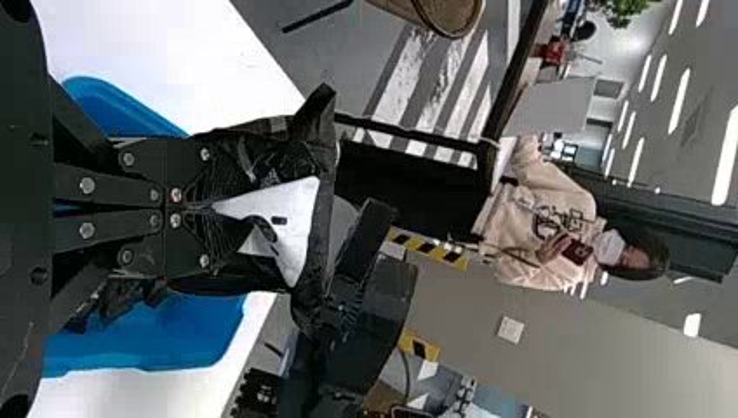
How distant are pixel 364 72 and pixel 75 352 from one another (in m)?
2.138

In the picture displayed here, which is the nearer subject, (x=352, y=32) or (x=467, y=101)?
(x=352, y=32)

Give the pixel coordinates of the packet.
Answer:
(322,216)

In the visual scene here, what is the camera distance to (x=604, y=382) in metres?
1.910

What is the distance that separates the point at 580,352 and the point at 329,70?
1989mm

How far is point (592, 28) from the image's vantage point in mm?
8155

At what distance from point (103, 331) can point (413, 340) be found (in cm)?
217.4

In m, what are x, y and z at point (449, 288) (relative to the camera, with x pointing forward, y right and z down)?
(2.372, 0.507, 0.508)

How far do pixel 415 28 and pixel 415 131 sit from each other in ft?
5.535

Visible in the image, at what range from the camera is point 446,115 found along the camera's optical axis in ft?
12.669

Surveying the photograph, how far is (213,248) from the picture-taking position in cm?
15.1

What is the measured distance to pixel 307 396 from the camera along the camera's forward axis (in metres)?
0.253

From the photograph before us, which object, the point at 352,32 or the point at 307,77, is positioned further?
the point at 352,32

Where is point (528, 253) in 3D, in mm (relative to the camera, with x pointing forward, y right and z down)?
(1500, 634, 183)

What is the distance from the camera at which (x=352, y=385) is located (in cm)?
22.4

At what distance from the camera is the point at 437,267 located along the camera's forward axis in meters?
2.448

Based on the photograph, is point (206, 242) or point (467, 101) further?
point (467, 101)

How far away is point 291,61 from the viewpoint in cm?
167.7
